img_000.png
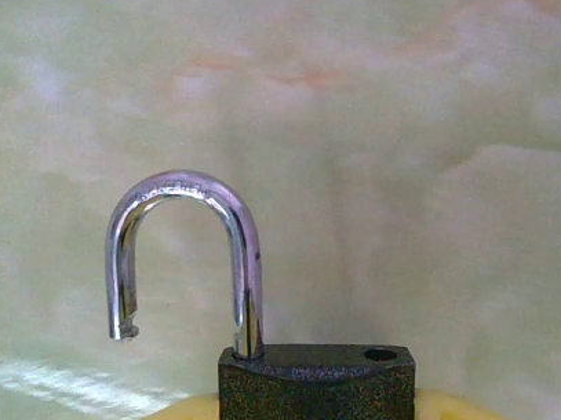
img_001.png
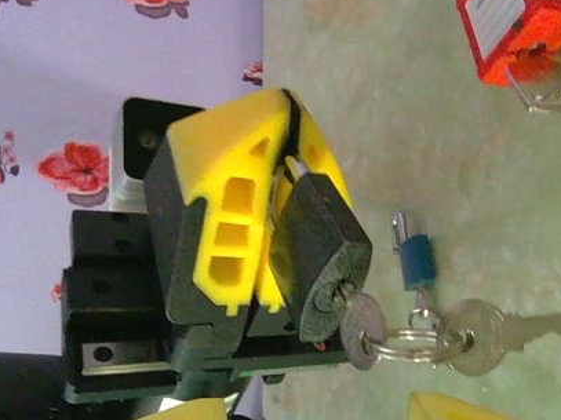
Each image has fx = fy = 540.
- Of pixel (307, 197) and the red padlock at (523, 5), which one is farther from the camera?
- The more distant is the red padlock at (523, 5).
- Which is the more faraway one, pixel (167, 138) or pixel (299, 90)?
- My answer is pixel (299, 90).
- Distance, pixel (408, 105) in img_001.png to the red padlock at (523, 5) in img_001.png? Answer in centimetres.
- About 12.6 centimeters.
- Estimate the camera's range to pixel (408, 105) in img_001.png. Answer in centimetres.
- 30.5 centimeters from the camera.
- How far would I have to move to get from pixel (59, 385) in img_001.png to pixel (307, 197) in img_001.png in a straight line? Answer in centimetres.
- I get 15.6 centimeters.
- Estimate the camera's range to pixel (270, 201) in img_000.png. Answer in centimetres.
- Roughly 11.0 centimeters from the viewpoint.
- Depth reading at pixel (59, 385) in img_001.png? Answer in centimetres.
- 22.5 centimeters from the camera.
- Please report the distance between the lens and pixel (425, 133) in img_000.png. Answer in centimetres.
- Around 10.6 centimeters.
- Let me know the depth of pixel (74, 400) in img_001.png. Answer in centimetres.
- Roughly 16.6 centimeters from the viewpoint.
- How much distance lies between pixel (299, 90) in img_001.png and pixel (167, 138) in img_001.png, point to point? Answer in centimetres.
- Roughly 37.6 centimeters in a straight line.
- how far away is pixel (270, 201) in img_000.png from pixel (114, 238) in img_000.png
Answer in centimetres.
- ~3.4 centimeters
